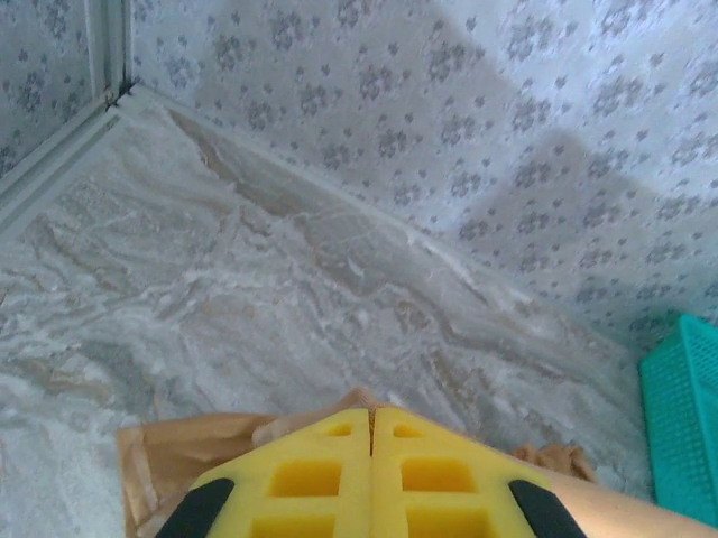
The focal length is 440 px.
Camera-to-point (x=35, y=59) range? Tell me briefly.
Approximately 0.462m.
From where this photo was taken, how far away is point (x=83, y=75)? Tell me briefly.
Approximately 0.551m.
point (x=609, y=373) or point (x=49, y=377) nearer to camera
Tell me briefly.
That's point (x=49, y=377).
